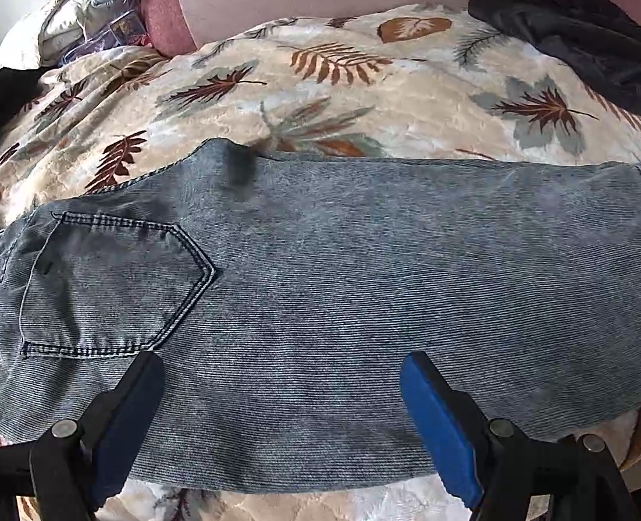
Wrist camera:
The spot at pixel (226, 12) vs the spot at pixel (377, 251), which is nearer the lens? spot at pixel (377, 251)
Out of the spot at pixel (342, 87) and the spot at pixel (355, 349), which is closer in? spot at pixel (355, 349)
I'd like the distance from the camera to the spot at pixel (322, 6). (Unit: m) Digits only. 0.541
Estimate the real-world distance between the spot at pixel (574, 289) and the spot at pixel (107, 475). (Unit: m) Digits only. 0.226
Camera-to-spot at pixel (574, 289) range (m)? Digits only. 0.169
